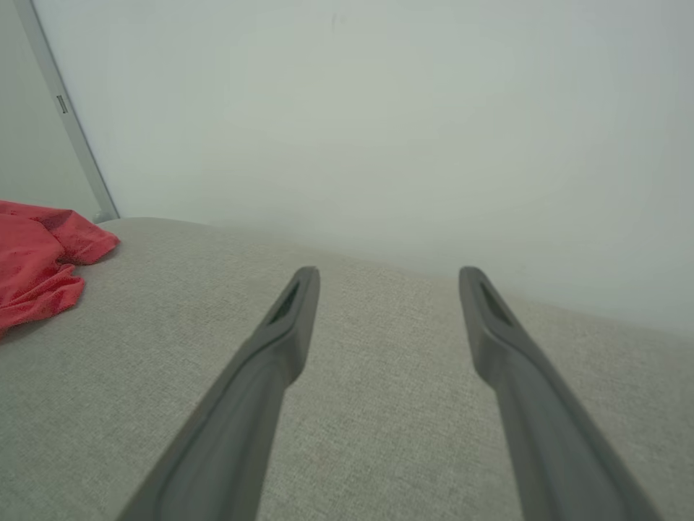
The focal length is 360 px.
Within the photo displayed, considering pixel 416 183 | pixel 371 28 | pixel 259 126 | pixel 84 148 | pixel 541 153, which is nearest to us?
pixel 541 153

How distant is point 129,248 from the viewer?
1.551 feet

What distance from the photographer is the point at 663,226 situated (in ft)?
1.173

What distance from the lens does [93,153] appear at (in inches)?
35.22

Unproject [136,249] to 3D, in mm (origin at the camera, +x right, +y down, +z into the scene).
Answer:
(-264, -14, 472)

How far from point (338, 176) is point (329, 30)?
196mm

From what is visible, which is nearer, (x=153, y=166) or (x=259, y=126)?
(x=259, y=126)

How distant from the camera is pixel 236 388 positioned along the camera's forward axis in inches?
2.76

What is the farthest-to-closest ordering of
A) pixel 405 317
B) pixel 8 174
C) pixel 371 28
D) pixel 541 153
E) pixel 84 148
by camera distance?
pixel 84 148 > pixel 8 174 > pixel 371 28 > pixel 541 153 > pixel 405 317

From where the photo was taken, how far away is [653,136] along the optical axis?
32.7 cm

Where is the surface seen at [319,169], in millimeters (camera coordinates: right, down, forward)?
(-42, -145, 568)

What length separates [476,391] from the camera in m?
0.232

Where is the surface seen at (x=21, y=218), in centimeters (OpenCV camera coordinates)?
(-34.5, -4.5, 39.8)

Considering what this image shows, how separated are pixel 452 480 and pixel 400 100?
0.421 m

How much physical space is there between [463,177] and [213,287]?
33.0 centimetres

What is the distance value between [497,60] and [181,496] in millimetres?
454

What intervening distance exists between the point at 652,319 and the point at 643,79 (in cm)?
29.2

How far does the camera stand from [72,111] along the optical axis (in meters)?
0.843

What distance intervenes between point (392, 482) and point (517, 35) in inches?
16.78

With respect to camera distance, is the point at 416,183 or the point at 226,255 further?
the point at 416,183

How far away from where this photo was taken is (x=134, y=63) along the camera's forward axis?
2.202 feet

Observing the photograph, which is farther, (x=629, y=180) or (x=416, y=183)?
(x=416, y=183)

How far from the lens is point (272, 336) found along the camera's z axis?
0.082 meters
